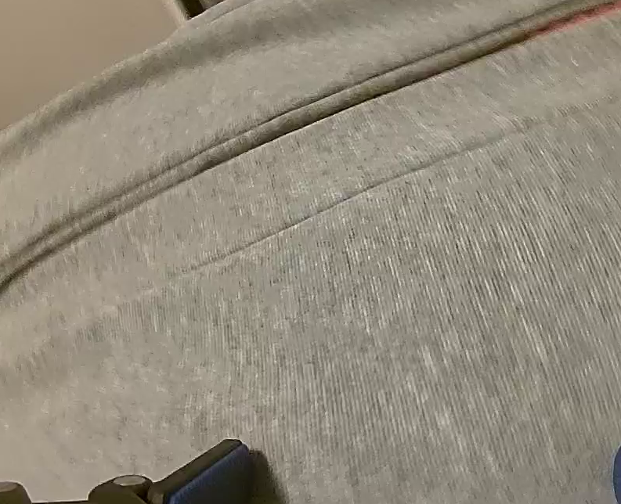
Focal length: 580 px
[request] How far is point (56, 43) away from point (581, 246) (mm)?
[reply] 1840
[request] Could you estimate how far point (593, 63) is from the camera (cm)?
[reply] 21.2
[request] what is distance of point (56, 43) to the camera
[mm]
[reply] 1630
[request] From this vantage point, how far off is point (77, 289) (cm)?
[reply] 24.9
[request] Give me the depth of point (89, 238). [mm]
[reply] 266
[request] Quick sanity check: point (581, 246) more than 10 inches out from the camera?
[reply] No
